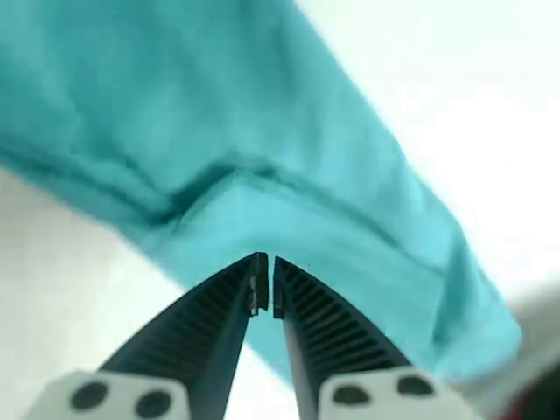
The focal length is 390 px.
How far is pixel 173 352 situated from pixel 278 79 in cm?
12.4

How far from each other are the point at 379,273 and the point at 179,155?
0.373 ft

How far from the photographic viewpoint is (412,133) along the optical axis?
186mm

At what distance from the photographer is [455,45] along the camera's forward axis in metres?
0.177

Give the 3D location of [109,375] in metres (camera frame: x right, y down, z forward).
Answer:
(-0.034, 0.031, 0.075)

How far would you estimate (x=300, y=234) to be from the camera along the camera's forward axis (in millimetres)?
193

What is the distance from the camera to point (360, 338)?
9.2cm

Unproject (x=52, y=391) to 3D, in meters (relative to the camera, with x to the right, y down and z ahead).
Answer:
(-0.043, 0.033, 0.071)

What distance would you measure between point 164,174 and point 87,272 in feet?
0.207

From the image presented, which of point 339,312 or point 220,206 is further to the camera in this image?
point 220,206

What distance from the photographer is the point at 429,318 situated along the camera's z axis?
20.9 cm

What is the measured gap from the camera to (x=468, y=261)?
203 mm

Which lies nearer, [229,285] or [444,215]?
[229,285]

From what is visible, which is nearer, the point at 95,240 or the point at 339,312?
the point at 339,312

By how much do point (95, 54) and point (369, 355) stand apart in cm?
15.9

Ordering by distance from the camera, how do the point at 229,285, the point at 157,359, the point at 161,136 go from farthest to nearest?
the point at 161,136, the point at 229,285, the point at 157,359

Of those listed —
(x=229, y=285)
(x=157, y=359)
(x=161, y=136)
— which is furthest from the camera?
(x=161, y=136)

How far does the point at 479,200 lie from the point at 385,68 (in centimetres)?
8.1

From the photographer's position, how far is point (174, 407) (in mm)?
69

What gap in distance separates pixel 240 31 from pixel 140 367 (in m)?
0.136

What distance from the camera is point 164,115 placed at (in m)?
0.174

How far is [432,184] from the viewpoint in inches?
7.62

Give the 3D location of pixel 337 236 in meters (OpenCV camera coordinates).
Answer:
(0.023, 0.013, 0.195)
